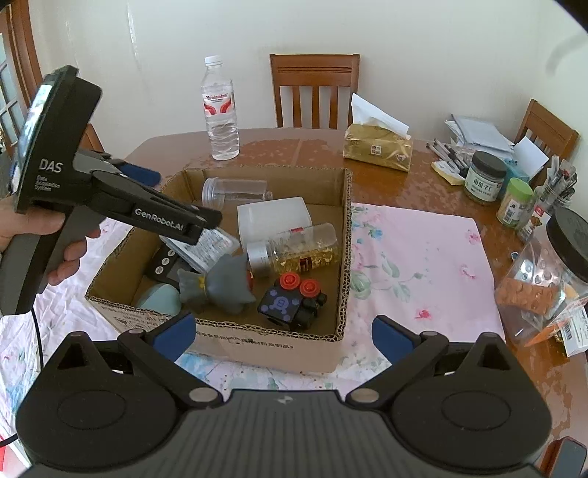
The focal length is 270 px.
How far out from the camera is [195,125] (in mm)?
1323

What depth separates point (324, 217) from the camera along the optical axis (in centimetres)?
37.4

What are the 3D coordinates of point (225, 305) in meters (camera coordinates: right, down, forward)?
(-0.057, 0.050, 0.255)

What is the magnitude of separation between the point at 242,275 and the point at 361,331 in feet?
0.44

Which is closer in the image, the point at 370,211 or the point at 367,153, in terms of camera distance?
the point at 370,211

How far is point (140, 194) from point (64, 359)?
122 millimetres

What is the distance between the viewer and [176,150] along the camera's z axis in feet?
2.00

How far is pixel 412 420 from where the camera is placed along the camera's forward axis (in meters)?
0.04

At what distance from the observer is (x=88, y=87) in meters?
0.11

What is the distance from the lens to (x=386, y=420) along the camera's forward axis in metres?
0.05

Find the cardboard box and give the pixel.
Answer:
[342, 235]

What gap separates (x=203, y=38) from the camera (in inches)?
37.59

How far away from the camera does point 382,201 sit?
1.353 feet

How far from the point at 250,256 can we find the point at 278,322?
2.76 inches

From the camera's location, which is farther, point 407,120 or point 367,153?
point 407,120

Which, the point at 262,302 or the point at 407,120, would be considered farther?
the point at 407,120

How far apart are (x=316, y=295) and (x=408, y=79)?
47.53 inches

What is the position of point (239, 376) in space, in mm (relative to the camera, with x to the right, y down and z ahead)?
(-43, 119, 243)
